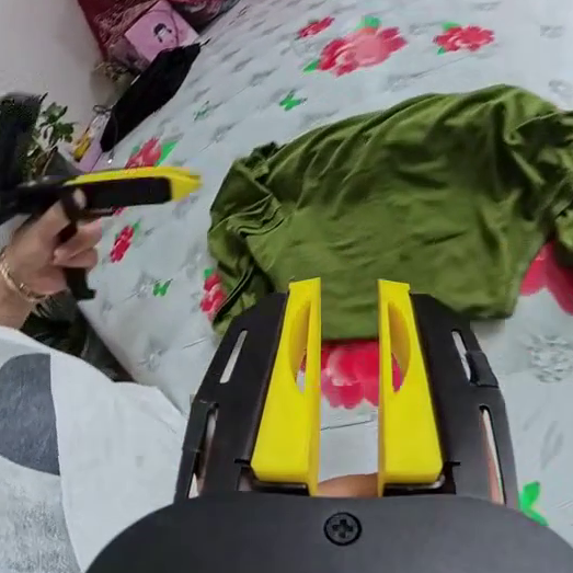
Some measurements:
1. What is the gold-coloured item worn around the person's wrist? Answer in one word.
Bracelet
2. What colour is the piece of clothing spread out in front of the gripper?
The piece of clothing is olive green.
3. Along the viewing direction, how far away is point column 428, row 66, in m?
0.289m.
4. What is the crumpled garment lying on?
It is lying on a pale sheet with a floral pattern.
